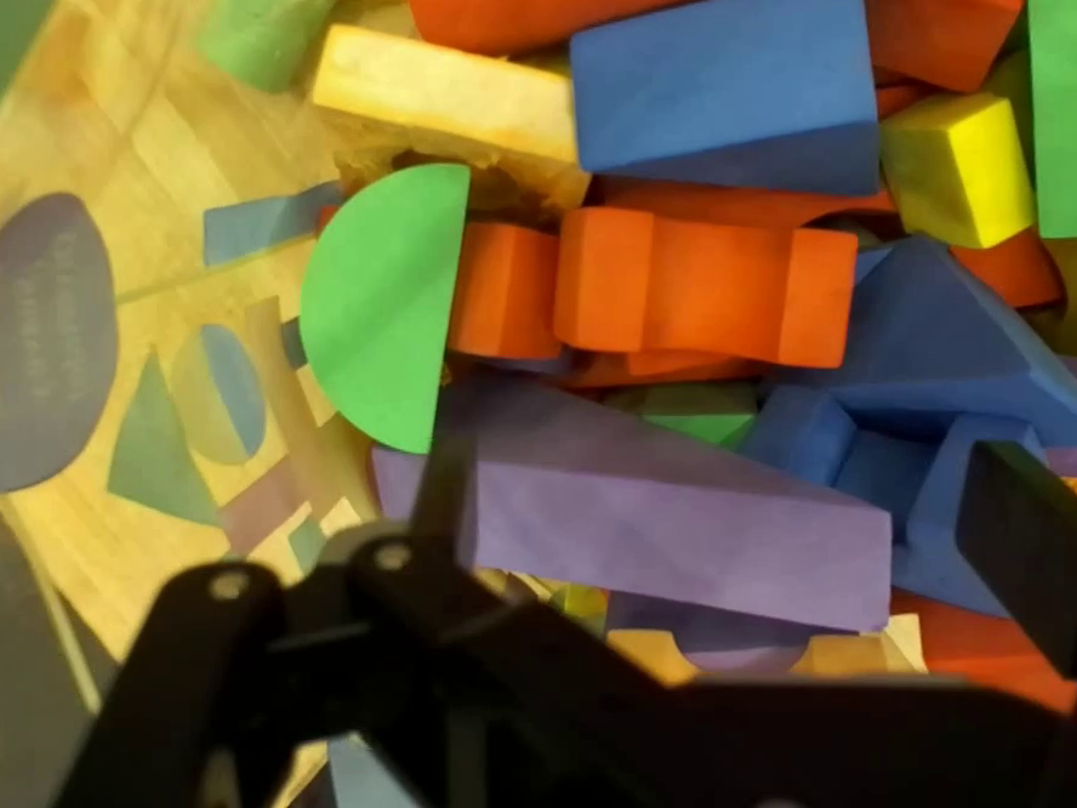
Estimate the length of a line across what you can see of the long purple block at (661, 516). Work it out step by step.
True span ≈ 4.8 cm
Edge pixels: (647, 597), (677, 433)
Span in pixels = sqrt((677 - 647)^2 + (597 - 433)^2) = 167 px
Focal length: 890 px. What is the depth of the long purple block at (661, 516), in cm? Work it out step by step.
Depth = focal length * true span / span in pixels = 890 * 4.8 / 167 = 25.6 cm
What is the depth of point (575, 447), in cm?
26.5
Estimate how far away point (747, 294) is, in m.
0.246
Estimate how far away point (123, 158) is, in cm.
38.6
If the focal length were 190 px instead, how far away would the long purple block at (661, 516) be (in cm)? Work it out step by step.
Depth = focal length * true span / span in pixels = 190 * 4.8 / 167 = 5.5 cm
